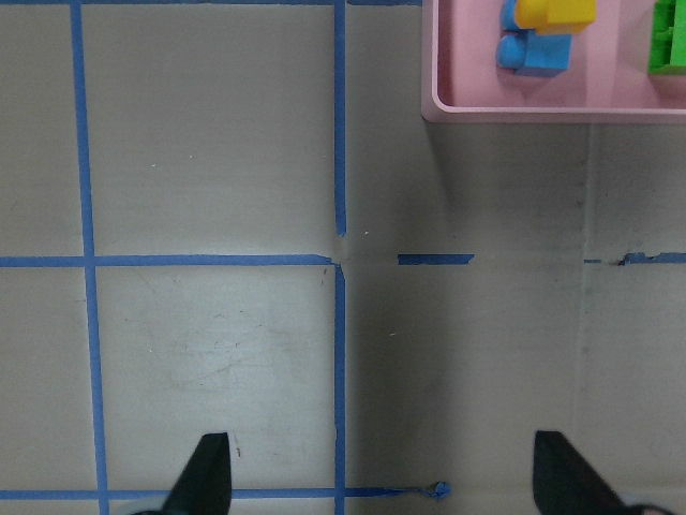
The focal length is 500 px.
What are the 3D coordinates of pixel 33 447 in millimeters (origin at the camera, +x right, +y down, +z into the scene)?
(-313, 189, 497)

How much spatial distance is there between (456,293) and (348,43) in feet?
0.85

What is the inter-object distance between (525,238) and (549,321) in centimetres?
8.6

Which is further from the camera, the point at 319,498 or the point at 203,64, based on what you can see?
the point at 319,498

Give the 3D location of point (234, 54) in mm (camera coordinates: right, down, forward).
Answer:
(-103, -190, 460)

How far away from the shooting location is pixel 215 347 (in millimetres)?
489

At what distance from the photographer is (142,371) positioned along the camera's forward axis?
49.1 cm

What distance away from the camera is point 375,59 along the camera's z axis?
0.46 metres

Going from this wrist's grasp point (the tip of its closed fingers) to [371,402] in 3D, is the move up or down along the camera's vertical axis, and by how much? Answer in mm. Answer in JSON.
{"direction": "down", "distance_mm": 86}

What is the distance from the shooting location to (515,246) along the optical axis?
0.48 meters

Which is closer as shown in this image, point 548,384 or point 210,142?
point 210,142

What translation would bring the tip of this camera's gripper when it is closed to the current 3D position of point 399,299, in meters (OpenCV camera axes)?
(0.040, -0.018, 0.328)

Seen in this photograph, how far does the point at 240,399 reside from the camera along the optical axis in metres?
0.50

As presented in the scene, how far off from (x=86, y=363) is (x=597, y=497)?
493 mm

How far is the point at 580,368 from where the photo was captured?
0.50 metres

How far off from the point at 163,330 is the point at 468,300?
11.85 inches

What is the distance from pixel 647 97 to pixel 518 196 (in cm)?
15.3

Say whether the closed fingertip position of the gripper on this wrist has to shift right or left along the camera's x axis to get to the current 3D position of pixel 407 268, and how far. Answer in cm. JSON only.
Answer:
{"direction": "right", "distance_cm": 4.8}

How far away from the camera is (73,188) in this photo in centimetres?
47.1

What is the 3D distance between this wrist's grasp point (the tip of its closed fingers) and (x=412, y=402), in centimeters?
35.4

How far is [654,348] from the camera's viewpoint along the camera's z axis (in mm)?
498

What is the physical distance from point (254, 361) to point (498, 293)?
25.0 centimetres

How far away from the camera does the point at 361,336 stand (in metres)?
0.49

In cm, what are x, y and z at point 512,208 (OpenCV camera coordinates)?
(16.1, -4.9, 48.0)
